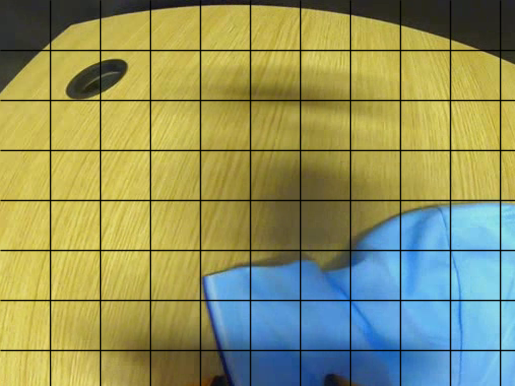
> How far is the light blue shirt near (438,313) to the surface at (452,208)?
0.066 m
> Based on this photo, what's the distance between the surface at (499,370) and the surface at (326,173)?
0.164 m
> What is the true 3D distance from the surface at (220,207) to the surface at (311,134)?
0.075 m
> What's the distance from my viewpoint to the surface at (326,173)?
0.180 m
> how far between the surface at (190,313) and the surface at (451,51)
0.321 m
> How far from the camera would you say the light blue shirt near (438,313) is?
0.135 m
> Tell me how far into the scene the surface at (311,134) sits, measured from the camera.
0.194 m
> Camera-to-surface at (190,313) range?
0.146 m
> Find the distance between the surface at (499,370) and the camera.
0.116 m
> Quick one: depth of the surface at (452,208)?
0.158 m
